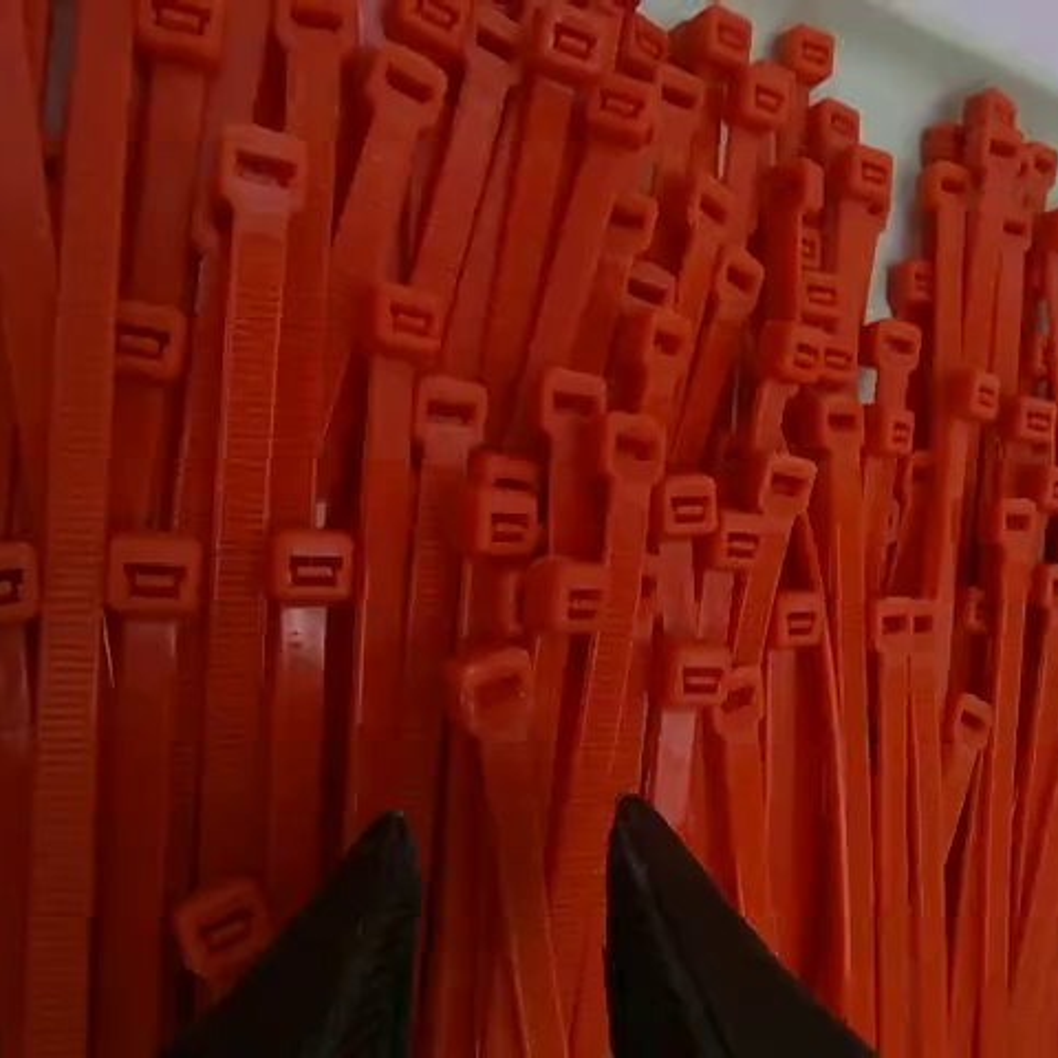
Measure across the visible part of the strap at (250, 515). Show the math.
True span ≈ 8.3 cm
Opposite edges: (240, 875), (262, 128)
Span in pixels = √((262 - 240)² + (875 - 128)²) = 747 px
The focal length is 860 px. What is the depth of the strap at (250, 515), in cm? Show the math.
Distance from the camera = focal length × true span / span in pixels = 860 × 8.3 / 747 = 9.6 cm
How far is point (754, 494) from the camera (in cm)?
12.3
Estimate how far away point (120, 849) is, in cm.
9.0
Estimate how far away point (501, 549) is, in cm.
10.3
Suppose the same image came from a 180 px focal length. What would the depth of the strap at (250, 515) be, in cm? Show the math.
Distance from the camera = focal length × true span / span in pixels = 180 × 8.3 / 747 = 2.0 cm
